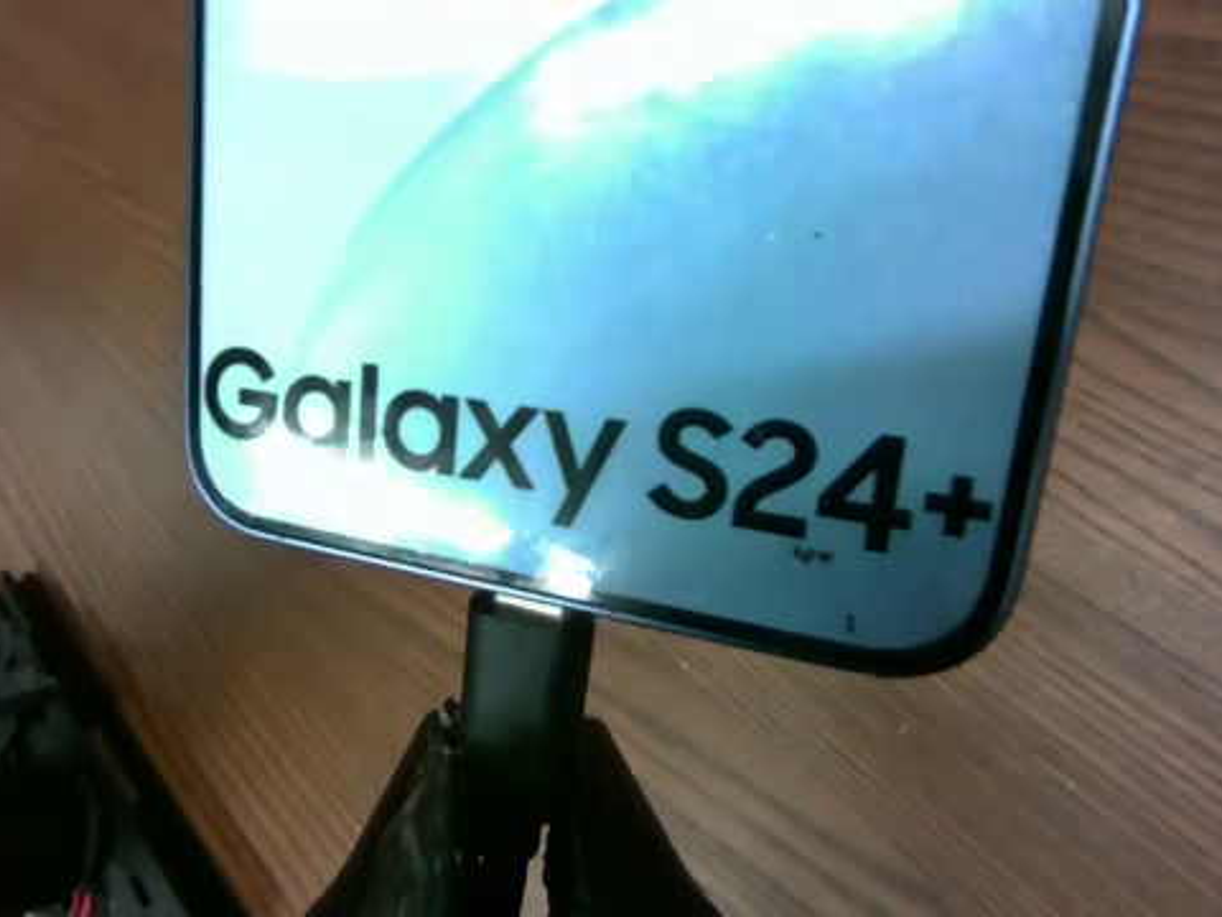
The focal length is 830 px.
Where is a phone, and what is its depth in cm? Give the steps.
Pixel: (637, 258)
Edges: (189, 337), (1070, 337)
Size in pixels = 1070 - 189 = 881 px
True size ~ 7.5 cm
Distance from the camera = focal length * true size / size in pixels = 830 * 7.5 / 881 = 7.1 cm
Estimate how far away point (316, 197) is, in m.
0.073
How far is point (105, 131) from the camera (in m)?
0.520
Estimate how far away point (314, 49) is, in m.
0.071
